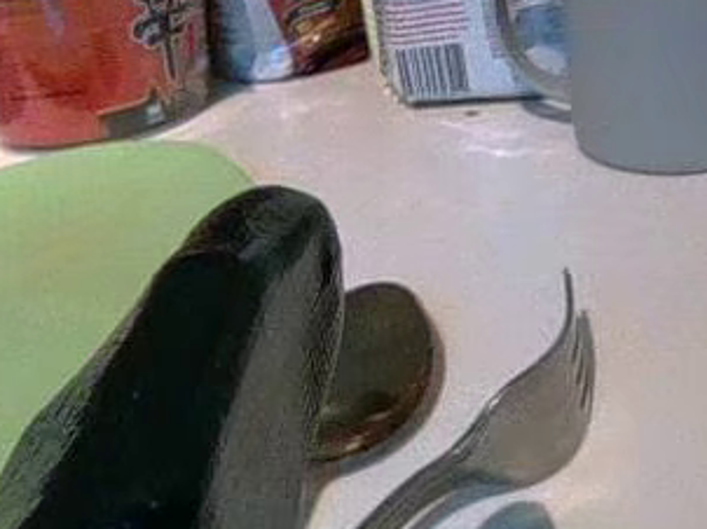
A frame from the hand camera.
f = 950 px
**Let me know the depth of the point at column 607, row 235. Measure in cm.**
It's about 28.7 centimetres away.

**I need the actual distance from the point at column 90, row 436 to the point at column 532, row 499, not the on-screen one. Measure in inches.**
That's roughly 5.6 inches.

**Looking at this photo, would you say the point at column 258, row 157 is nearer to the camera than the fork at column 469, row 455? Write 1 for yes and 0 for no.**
0

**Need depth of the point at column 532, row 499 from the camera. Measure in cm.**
Roughly 19.5 centimetres.

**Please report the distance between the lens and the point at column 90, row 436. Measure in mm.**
I'd estimate 68 millimetres.

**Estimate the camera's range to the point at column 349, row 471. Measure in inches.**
Close to 8.2 inches.

